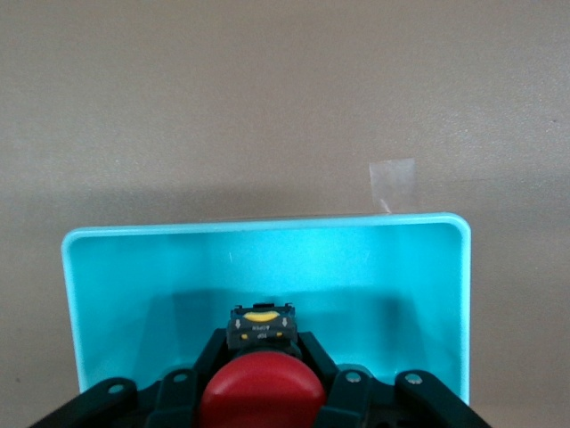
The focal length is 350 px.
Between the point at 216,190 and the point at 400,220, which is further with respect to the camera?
the point at 216,190

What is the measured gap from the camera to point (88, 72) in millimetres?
187

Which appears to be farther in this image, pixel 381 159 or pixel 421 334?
pixel 381 159

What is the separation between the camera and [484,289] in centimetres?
18.5

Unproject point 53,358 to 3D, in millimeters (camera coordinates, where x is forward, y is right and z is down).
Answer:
(208, -142, 85)

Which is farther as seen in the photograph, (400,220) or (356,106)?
(356,106)

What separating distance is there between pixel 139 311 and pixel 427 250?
13.5 cm

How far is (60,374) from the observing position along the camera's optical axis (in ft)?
0.684

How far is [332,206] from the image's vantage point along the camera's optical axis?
18.6 cm

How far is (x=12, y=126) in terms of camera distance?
19.3 centimetres

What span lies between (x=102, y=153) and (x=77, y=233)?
3.34 inches

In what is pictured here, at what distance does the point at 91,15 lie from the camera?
0.183m

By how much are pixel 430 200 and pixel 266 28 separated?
0.124 meters

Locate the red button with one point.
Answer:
[262, 394]

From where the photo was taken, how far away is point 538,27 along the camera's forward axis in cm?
16.9

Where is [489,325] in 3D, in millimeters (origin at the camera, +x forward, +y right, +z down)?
(188, 110, 59)

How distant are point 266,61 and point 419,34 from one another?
0.258 feet

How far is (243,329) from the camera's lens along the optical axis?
13.6 cm
